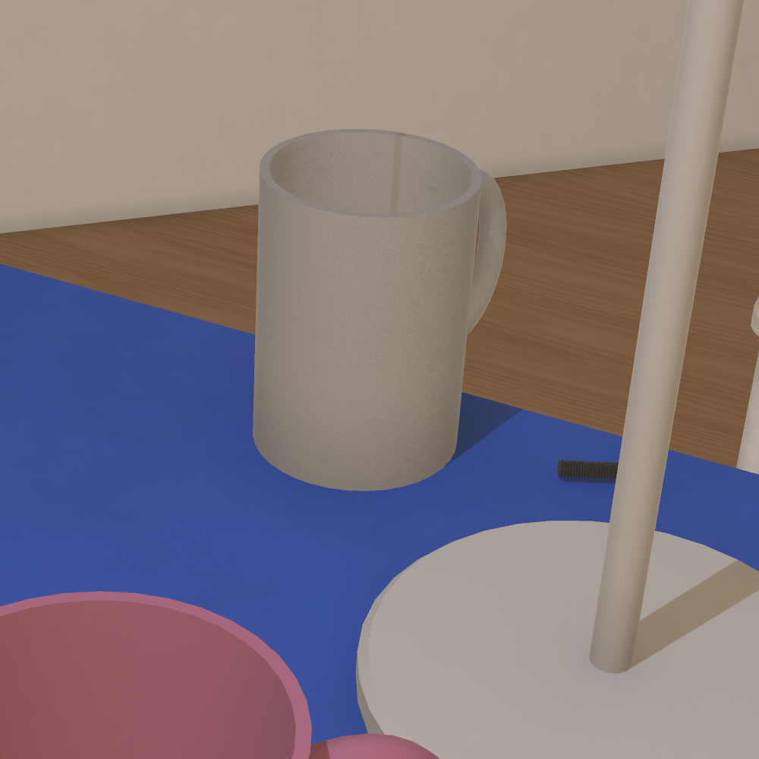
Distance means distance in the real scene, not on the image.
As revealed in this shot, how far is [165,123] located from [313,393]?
2355 mm

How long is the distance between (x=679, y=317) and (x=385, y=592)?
0.443ft

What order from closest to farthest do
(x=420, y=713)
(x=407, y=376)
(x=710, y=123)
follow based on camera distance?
(x=710, y=123), (x=420, y=713), (x=407, y=376)

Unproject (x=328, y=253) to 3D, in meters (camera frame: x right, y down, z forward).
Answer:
(-0.016, -0.039, 0.533)

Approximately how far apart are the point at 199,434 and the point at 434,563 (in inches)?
4.71

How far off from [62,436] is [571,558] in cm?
18.6

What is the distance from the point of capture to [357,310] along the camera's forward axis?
541 millimetres

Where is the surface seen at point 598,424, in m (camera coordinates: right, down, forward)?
(0.308, 0.064, 2.414)

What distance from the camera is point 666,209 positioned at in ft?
1.344

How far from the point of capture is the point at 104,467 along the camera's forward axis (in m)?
0.578

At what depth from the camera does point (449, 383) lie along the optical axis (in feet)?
1.879

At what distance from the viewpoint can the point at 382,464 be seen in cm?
57.1

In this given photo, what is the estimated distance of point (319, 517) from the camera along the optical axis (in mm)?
560

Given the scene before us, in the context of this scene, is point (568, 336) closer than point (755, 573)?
No

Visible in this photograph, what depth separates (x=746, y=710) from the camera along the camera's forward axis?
1.534ft

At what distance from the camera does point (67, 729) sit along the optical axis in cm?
36.8

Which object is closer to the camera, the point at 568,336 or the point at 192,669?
the point at 192,669

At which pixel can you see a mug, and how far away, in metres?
(368, 303), 0.539 metres
